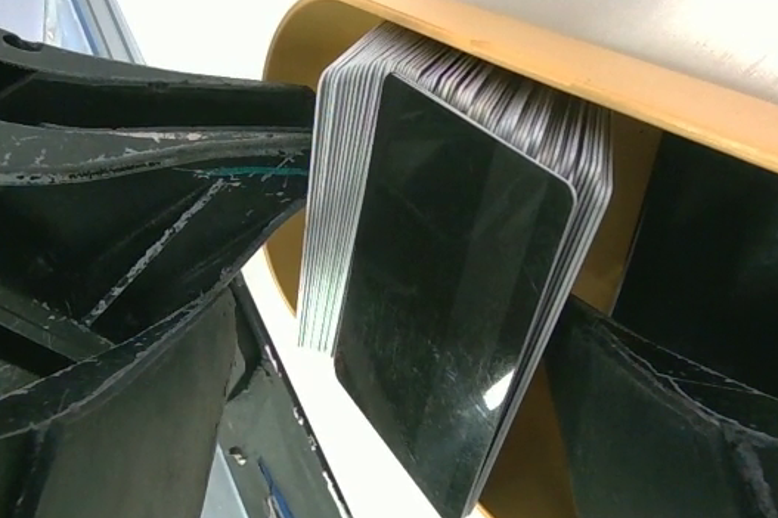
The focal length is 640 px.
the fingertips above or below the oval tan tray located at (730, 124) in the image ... below
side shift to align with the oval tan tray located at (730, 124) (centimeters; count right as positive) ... 5
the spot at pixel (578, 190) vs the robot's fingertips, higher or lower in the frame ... higher
